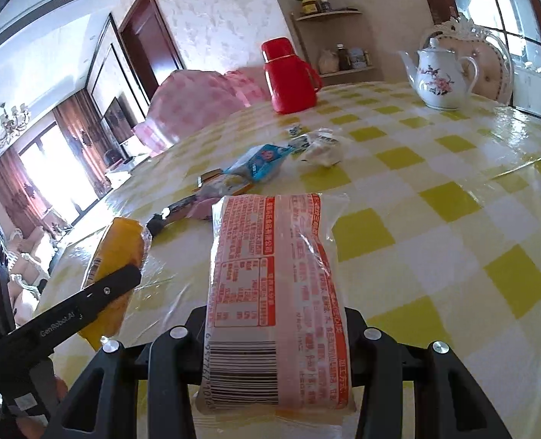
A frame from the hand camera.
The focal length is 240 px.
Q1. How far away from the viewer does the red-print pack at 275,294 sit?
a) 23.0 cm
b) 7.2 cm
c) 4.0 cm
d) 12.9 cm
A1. b

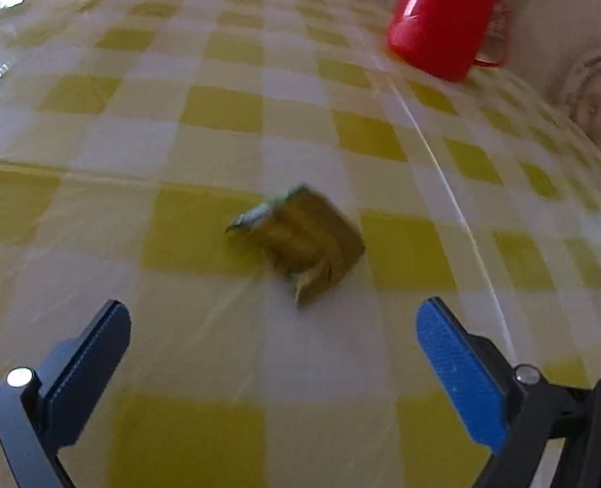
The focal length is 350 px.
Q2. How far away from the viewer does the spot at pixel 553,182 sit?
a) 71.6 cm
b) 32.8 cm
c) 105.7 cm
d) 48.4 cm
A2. b

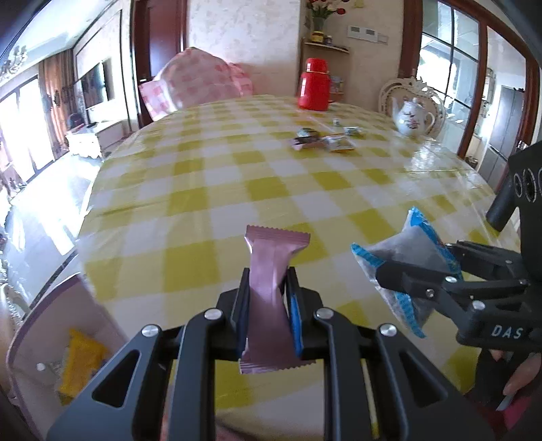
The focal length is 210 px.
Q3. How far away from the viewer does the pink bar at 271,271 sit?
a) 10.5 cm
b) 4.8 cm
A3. a

